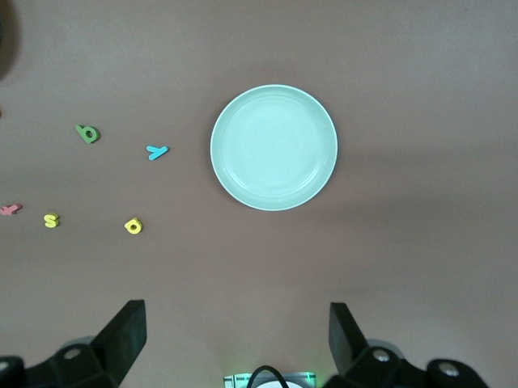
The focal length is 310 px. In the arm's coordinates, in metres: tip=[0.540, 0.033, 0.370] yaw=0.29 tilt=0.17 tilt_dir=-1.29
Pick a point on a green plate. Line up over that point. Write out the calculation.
Green plate: pixel (274, 147)
Spot straight below the gripper: (252, 168)
Gap right in the image ~ 0.036 m
Gap up in the image ~ 0.034 m
Image right, in the arm's axes = (cos(yaw), sin(yaw)) = (cos(0.29), sin(0.29)) = (0.958, 0.286)
Image up, in the arm's axes = (-sin(yaw), cos(yaw)) = (-0.286, 0.958)
Move = gap right * image right + gap up * image up = 0.036 * (0.958, 0.286) + 0.034 * (-0.286, 0.958) = (0.025, 0.043) m
Target = tip + move = (0.540, 0.033) + (0.025, 0.043) = (0.565, 0.076) m
Length of the move = sqrt(0.025**2 + 0.043**2) = 0.050 m
Lined up before the move (within 0.02 m)? 0.050 >= 0.02, so no
